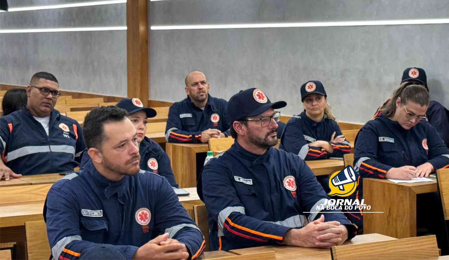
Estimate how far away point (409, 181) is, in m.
3.70
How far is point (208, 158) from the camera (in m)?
4.15
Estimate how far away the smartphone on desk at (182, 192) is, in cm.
330.1
